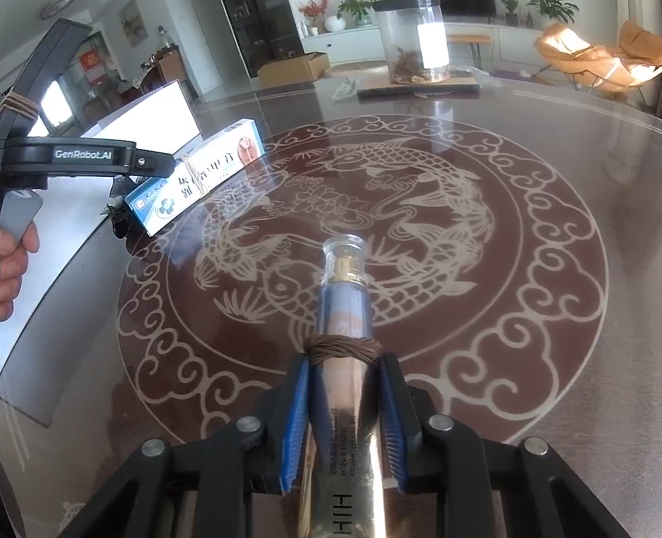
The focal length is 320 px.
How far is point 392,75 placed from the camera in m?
0.369

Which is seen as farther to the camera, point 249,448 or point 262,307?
point 262,307

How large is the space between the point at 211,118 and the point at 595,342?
607 millimetres

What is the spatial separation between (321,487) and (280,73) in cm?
318.5

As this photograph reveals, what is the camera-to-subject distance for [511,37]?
5.496 ft

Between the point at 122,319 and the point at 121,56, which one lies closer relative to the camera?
the point at 122,319

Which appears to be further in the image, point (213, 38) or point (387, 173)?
point (213, 38)

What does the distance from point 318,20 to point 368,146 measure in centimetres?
319.3

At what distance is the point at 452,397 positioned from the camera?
0.372 feet

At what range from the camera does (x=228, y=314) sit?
17.4cm

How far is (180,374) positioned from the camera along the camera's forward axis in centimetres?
15.3

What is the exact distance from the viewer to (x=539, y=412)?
0.097 metres

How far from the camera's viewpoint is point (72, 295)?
0.244 meters

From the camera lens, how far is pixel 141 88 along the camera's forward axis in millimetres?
3208

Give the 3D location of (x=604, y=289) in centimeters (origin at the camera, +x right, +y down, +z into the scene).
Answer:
(14.4, 0.9, 12.1)

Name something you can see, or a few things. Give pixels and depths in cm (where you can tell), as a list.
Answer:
- gold cosmetic tube (344, 465): 8.0 cm
- clear plastic jar (413, 39)

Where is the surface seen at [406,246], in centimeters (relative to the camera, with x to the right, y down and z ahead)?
(4.3, -1.3, 17.5)

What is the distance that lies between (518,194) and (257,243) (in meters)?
0.182
